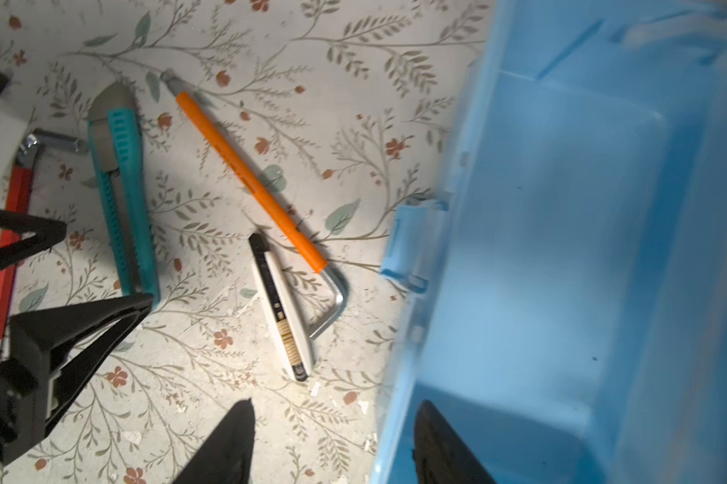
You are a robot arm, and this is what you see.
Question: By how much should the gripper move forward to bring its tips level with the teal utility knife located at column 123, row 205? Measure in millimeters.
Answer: That'd be 157 millimeters.

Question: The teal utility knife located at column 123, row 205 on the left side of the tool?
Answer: yes

